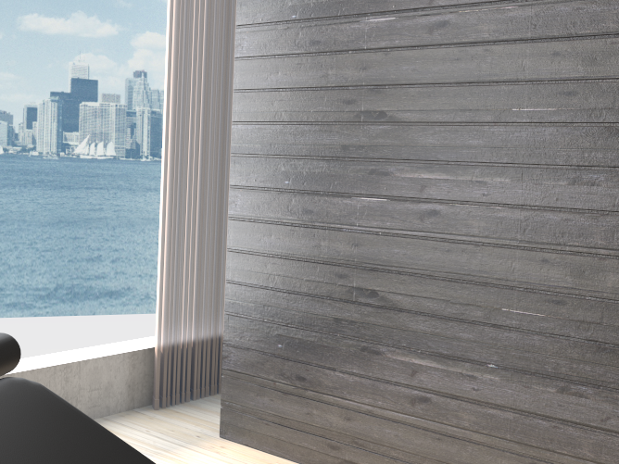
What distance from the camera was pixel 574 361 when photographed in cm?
238

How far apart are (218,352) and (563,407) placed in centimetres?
198

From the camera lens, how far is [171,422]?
3.54m

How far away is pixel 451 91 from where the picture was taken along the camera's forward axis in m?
2.61

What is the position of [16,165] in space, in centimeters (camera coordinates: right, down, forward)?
(-1062, -244, 3052)

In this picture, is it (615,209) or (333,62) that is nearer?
(615,209)

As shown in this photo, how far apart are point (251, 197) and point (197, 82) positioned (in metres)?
0.81

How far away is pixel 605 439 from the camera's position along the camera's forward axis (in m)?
2.33

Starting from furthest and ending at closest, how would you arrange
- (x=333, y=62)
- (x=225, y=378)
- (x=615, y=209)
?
(x=225, y=378)
(x=333, y=62)
(x=615, y=209)

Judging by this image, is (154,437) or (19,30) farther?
(19,30)

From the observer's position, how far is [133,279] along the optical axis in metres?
32.3

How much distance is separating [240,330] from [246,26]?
119cm

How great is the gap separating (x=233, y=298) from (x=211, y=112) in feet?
3.23

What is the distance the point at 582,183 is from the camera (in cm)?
235

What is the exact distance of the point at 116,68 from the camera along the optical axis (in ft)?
103

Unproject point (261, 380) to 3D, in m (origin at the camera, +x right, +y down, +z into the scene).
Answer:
(-0.18, 0.57, 3.20)

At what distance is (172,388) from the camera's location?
377 centimetres

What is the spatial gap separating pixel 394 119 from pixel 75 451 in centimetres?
165

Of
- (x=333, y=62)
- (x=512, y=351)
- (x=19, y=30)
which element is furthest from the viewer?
(x=19, y=30)

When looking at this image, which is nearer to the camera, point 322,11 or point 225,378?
point 322,11

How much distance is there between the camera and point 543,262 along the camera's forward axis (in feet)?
7.99

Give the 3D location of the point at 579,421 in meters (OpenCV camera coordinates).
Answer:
(0.79, 0.56, 2.38)

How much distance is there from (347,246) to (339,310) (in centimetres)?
23
